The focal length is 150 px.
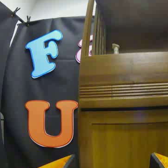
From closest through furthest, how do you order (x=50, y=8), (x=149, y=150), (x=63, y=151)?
1. (x=149, y=150)
2. (x=63, y=151)
3. (x=50, y=8)

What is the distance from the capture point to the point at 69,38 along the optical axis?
828mm

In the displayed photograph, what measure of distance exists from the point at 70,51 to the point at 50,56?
0.374 ft

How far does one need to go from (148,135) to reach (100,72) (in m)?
0.18

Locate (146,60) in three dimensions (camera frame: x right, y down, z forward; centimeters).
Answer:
(13.2, -5.9, 29.3)

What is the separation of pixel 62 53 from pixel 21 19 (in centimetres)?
45.8

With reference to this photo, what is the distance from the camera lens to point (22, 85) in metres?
0.74

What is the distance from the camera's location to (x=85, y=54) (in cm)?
36.5

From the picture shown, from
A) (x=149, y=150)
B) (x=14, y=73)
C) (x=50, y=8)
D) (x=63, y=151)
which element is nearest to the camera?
(x=149, y=150)

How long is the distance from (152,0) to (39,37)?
0.66 m

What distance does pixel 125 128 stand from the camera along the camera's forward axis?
275mm

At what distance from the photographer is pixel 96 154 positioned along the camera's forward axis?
279 millimetres

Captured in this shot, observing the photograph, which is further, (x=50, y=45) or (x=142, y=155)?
(x=50, y=45)

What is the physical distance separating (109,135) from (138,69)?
0.16 meters

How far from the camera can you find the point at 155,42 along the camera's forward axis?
0.66m

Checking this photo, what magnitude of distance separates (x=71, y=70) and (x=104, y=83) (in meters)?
0.47

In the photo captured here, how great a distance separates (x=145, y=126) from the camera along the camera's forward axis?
0.27m

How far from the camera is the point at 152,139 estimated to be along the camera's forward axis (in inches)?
10.15

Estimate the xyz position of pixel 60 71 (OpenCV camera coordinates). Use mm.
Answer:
(-125, -71, 764)

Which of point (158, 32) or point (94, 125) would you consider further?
point (158, 32)

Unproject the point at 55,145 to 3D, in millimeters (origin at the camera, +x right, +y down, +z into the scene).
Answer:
(-153, 331, 655)

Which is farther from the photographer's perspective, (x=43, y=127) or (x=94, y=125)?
(x=43, y=127)

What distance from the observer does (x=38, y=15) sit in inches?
48.62
